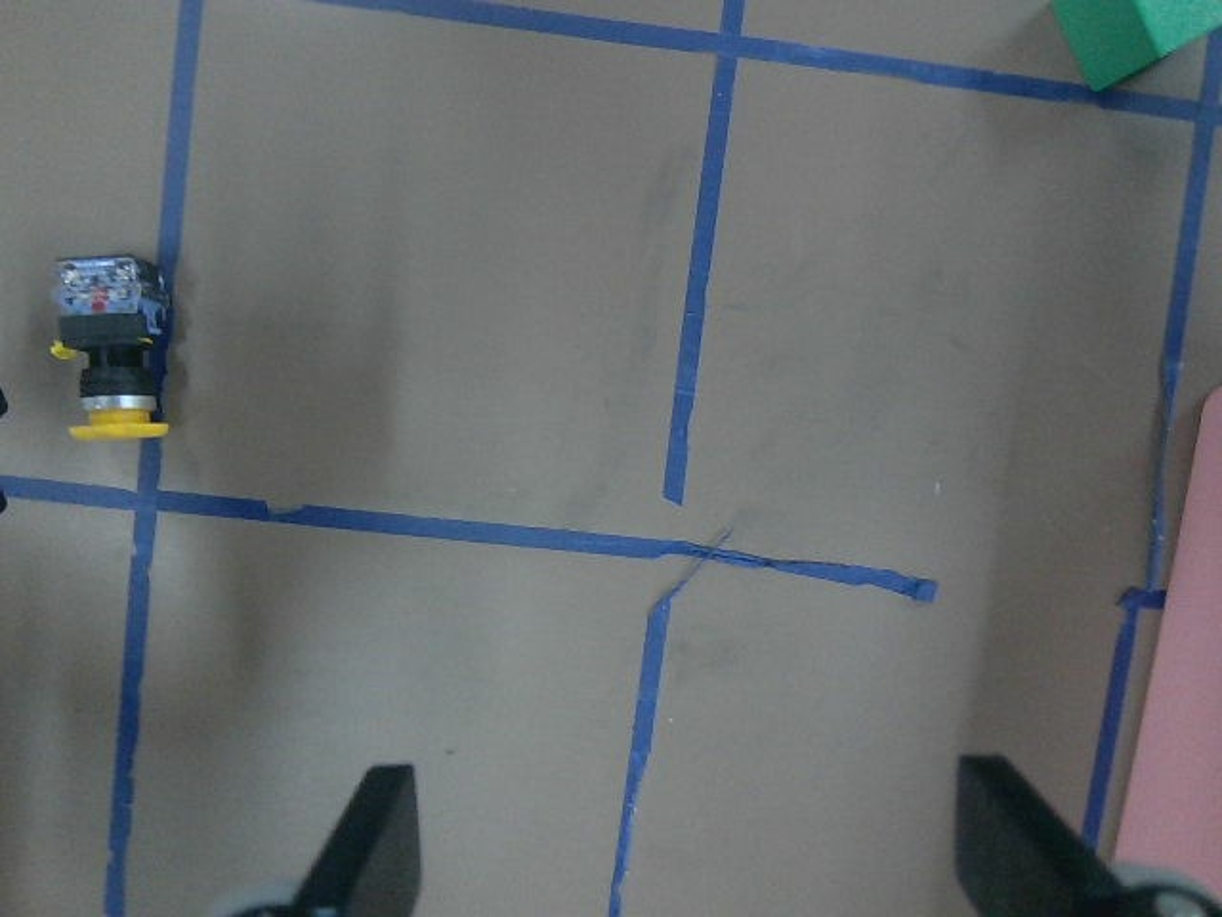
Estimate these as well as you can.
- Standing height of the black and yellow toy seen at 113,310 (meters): 0.03
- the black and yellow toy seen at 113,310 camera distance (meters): 0.37
